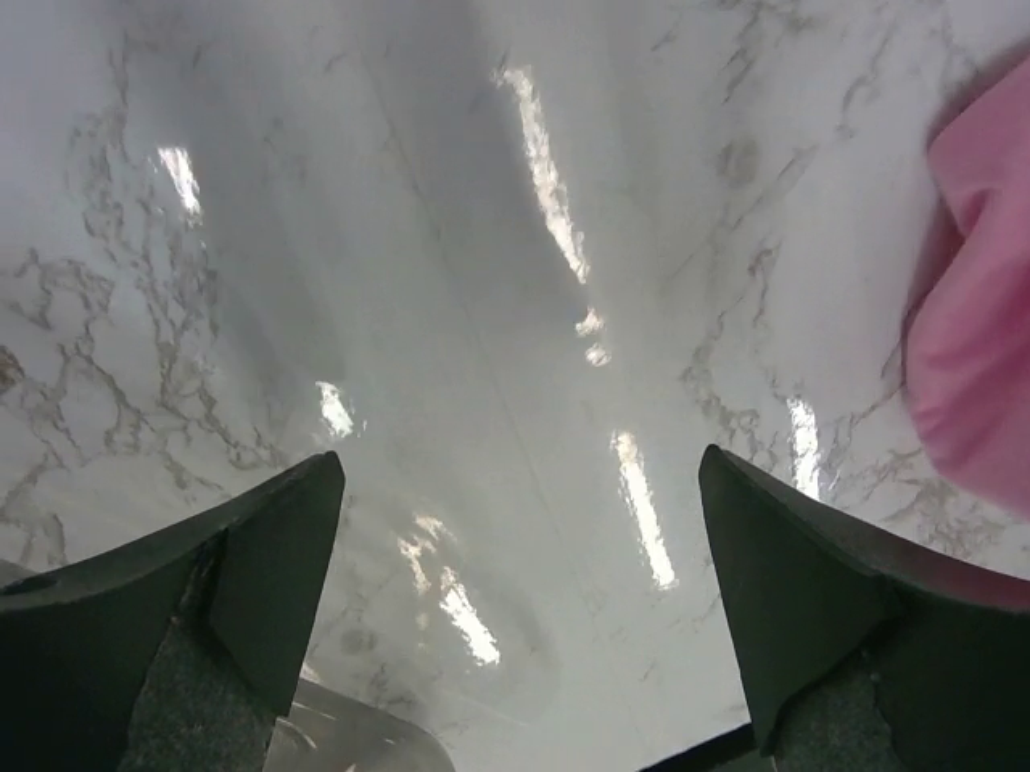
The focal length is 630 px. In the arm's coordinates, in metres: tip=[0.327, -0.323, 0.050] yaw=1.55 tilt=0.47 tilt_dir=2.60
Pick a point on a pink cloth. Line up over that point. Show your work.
Pink cloth: at (968, 354)
Where the gripper would land: (486, 395)
Offset right in the picture: about 0.148 m
Offset up in the picture: about 0.005 m
Picture right, in the arm's axes = (cos(yaw), sin(yaw)) = (cos(1.55), sin(1.55)) = (0.021, 1.000)
Picture up, in the arm's axes = (-sin(yaw), cos(yaw)) = (-1.000, 0.021)
Move = offset right * picture right + offset up * picture up = 0.148 * (0.021, 1.000) + 0.005 * (-1.000, 0.021) = (-0.002, 0.148) m
New position = tip + move = (0.327, -0.323) + (-0.002, 0.148) = (0.325, -0.175) m
Distance to move = sqrt((-0.002)^2 + 0.148^2) = 0.148 m
Lined up to begin with (within 0.02 m)? 0.148 >= 0.02, so no
